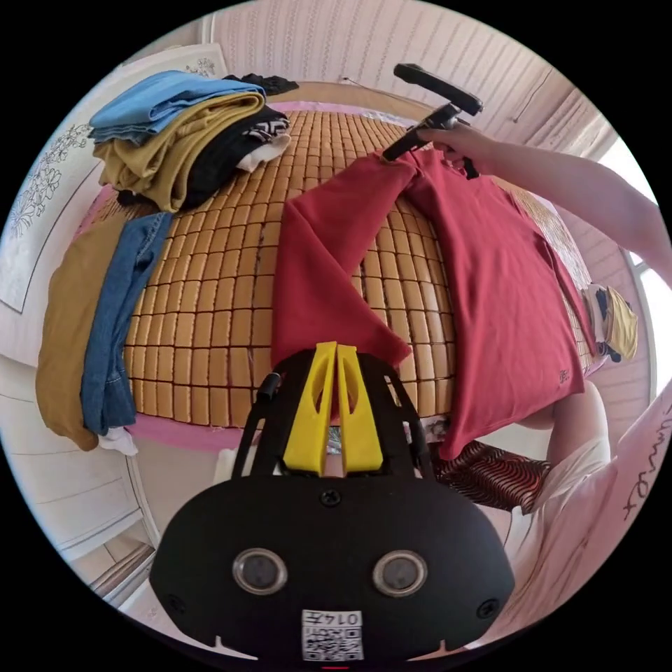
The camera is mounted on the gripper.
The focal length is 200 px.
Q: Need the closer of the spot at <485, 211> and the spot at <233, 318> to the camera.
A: the spot at <233, 318>
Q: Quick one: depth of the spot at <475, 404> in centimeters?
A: around 20 cm
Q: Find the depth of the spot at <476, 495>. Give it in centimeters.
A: around 29 cm
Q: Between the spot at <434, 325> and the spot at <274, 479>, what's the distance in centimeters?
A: around 23 cm
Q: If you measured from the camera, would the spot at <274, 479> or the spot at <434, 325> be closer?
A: the spot at <274, 479>
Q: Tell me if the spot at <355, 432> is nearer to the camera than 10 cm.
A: yes
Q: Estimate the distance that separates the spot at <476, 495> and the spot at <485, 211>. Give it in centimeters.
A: around 63 cm
